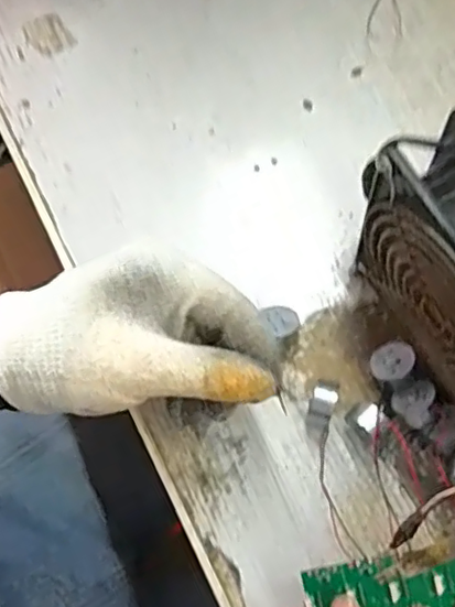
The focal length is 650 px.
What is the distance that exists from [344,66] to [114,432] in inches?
12.73

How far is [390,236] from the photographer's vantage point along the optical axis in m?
0.301

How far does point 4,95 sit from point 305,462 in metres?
0.288

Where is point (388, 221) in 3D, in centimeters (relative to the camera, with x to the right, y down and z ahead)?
(7.3, -3.6, 29.4)

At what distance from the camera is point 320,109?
1.342 feet

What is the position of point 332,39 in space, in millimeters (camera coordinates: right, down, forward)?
(67, -162, 420)

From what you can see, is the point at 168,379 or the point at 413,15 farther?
the point at 413,15

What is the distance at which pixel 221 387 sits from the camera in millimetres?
279

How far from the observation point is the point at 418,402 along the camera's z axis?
32.7cm

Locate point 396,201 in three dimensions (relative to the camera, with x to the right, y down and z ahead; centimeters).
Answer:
(7.3, -4.3, 27.9)

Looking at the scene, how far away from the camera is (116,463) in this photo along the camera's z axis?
0.531 meters

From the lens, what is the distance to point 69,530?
466mm

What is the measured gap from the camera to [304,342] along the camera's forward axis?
0.362m

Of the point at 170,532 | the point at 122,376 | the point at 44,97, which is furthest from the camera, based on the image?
the point at 170,532

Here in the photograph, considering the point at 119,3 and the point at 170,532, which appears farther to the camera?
the point at 170,532

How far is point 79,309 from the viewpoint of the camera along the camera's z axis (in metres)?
0.277

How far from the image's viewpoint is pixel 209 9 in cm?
43.2

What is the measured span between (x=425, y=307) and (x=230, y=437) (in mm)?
125

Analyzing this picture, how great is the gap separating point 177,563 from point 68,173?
0.311m

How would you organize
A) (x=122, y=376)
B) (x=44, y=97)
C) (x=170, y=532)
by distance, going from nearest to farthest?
(x=122, y=376), (x=44, y=97), (x=170, y=532)

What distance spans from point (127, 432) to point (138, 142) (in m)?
0.240

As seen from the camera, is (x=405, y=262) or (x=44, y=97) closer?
(x=405, y=262)
